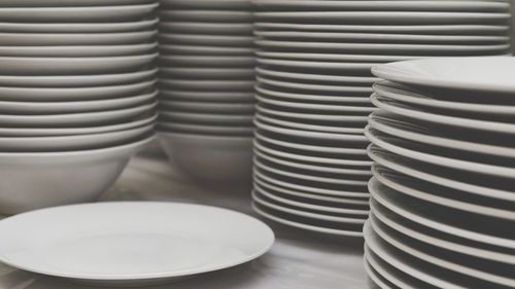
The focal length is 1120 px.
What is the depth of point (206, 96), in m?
1.262
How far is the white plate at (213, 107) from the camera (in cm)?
126.7
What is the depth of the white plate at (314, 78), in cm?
106.2
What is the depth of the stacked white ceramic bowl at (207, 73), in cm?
125.8
